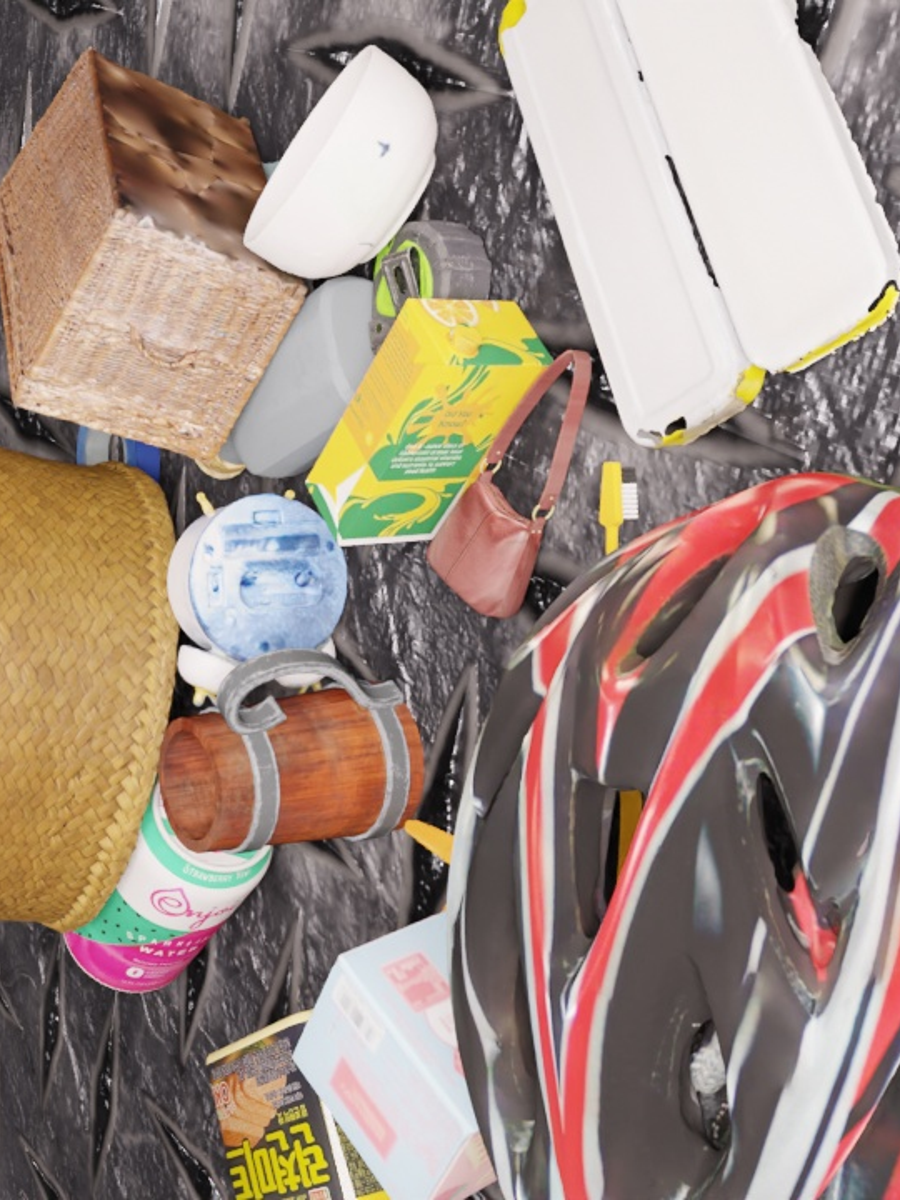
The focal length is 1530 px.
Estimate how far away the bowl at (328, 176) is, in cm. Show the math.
Edge pixels: (414, 78), (282, 272)
Real span ≈ 10.8 cm
Span in the image = √((414 − 282)² + (272 − 78)²) = 235 px
Distance from the camera = focal length × real span ÷ span in the image = 1530 × 10.8 ÷ 235 = 70.3 cm
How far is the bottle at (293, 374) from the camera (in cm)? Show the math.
Edge pixels: (361, 277), (229, 476)
Real span ≈ 12.4 cm
Span in the image = √((361 − 229)² + (476 − 277)²) = 239 px
Distance from the camera = focal length × real span ÷ span in the image = 1530 × 12.4 ÷ 239 = 79.4 cm
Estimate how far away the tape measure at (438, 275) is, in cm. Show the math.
Edge pixels: (475, 233), (376, 352)
Real span ≈ 7.1 cm
Span in the image = √((475 − 376)² + (352 − 233)²) = 155 px
Distance from the camera = focal length × real span ÷ span in the image = 1530 × 7.1 ÷ 155 = 70.1 cm
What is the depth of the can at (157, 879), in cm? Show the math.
Edge pixels: (68, 950), (272, 850)
Real span ≈ 13.6 cm
Span in the image = √((272 − 68)² + (950 − 850)²) = 227 px
Distance from the camera = focal length × real span ÷ span in the image = 1530 × 13.6 ÷ 227 = 91.7 cm
